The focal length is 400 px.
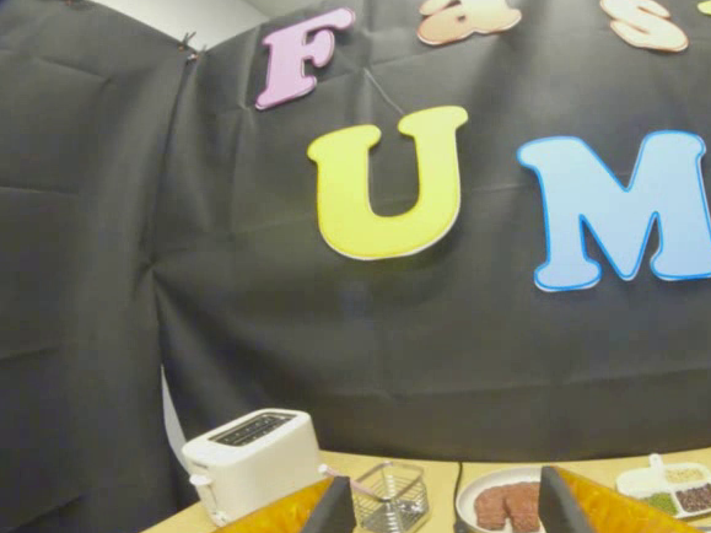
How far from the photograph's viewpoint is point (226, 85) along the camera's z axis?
1.09 metres

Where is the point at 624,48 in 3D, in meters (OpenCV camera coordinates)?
(0.546, -0.584, 0.590)

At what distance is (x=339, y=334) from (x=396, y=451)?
31.1 centimetres

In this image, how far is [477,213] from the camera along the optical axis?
705 mm

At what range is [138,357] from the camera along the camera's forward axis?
89.4 centimetres

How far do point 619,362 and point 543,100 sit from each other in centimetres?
60.9

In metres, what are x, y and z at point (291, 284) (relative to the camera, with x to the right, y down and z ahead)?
(-0.144, 0.043, 0.872)

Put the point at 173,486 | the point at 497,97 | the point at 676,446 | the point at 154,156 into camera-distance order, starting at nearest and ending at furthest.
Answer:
the point at 676,446 < the point at 497,97 < the point at 173,486 < the point at 154,156

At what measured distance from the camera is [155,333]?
0.96 m

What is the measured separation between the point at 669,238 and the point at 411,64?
0.72 meters

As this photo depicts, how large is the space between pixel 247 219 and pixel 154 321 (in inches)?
16.01

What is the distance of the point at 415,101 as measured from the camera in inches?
31.63

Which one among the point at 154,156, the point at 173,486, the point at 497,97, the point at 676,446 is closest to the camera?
the point at 676,446

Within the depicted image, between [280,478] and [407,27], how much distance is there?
45.83 inches

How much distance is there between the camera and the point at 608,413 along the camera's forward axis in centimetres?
55.7

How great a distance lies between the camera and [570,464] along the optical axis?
0.56 metres

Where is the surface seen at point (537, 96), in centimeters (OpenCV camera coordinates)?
(34.9, -41.3, 67.9)

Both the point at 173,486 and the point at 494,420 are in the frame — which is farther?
the point at 173,486

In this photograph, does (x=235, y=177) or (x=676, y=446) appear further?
(x=235, y=177)

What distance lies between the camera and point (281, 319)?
87.7 cm

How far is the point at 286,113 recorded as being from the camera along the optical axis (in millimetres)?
957

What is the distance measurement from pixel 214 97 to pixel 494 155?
90.8 cm

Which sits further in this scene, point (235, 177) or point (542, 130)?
point (235, 177)
